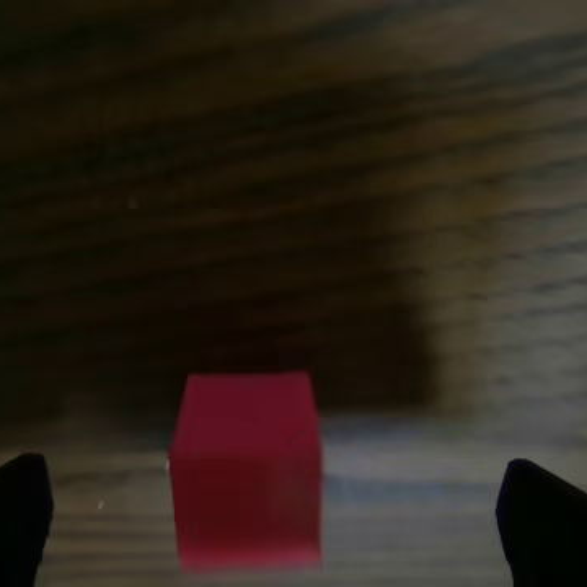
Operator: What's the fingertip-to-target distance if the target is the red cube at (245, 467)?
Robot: Measured at the fingertips, my distance to the red cube at (245, 467) is 0.5 in.
